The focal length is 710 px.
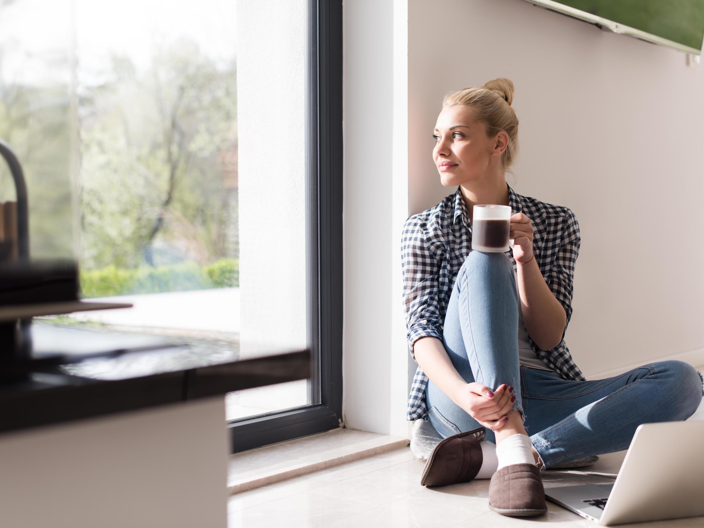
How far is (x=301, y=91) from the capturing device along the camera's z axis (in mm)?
1745

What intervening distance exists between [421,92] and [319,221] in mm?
394

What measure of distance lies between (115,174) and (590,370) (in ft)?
4.97

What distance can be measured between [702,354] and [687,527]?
6.00 feet

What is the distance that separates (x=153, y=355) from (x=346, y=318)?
1.35m

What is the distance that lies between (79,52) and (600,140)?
5.14 ft

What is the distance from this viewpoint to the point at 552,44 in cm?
206

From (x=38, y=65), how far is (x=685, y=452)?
40.8 inches

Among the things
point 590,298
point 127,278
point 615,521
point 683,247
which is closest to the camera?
point 615,521

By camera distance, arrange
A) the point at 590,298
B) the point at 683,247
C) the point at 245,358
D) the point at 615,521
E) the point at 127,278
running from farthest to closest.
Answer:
1. the point at 683,247
2. the point at 590,298
3. the point at 127,278
4. the point at 615,521
5. the point at 245,358

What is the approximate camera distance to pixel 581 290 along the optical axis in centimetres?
215

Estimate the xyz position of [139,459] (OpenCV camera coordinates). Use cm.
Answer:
(-15, 14, 52)

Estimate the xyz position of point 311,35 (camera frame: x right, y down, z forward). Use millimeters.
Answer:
(-98, -557, 1736)

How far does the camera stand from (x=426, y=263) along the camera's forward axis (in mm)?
1513

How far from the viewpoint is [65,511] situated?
487 millimetres

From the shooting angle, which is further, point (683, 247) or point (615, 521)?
point (683, 247)

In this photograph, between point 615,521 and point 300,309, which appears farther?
point 300,309

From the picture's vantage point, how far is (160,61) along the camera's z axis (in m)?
1.43

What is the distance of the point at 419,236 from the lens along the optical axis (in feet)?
4.96

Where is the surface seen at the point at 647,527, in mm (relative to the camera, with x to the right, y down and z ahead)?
(479, 427, 1146)

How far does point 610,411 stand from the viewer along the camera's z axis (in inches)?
52.9

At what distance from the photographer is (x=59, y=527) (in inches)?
19.1

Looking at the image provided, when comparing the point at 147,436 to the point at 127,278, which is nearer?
the point at 147,436
